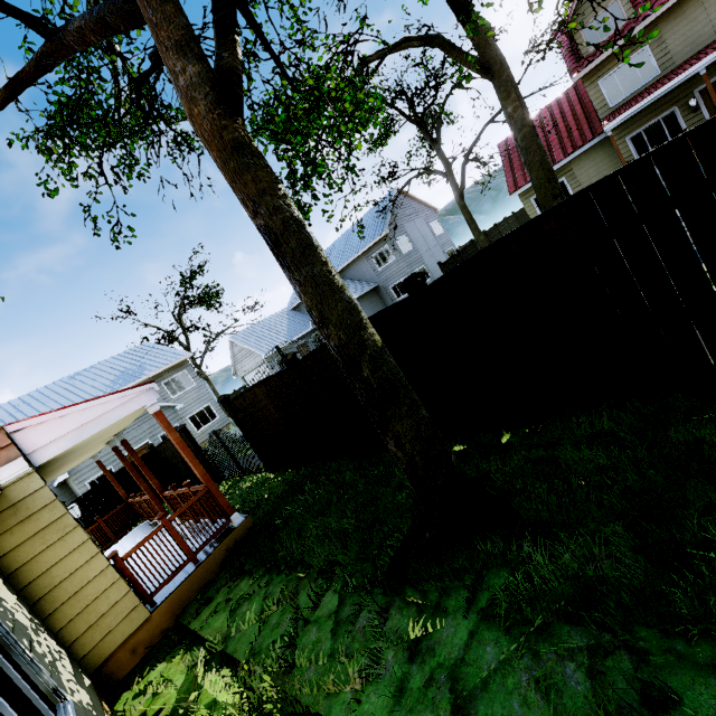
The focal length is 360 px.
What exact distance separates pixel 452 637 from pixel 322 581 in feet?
6.64

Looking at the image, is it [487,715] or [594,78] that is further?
[594,78]

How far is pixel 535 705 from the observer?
2.03 meters

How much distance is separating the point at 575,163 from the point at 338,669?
2485 centimetres

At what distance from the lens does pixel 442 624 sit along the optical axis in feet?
9.78

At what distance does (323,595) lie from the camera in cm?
414

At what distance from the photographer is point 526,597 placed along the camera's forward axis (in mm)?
2783

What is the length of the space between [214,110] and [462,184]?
2100cm

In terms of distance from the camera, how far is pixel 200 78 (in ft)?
11.0

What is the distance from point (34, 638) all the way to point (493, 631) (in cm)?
449

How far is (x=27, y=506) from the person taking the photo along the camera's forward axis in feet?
16.4

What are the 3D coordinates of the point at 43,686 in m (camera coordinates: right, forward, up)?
(-2.54, 2.89, -2.65)

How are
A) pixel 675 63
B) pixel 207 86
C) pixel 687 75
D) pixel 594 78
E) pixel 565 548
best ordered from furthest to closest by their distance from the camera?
1. pixel 594 78
2. pixel 675 63
3. pixel 687 75
4. pixel 207 86
5. pixel 565 548

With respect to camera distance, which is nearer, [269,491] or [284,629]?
[284,629]

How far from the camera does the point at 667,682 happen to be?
1932mm

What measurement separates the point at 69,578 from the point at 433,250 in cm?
3264

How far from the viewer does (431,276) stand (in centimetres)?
3105

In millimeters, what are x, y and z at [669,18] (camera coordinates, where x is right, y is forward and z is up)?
(13367, 15359, 14567)

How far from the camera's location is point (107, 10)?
3842 millimetres

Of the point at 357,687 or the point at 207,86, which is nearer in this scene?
the point at 357,687

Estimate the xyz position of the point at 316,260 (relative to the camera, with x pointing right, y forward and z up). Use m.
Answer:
(-0.41, 3.47, 0.95)

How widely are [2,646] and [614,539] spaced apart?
478 centimetres

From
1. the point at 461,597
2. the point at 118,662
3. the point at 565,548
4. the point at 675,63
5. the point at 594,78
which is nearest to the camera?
the point at 565,548
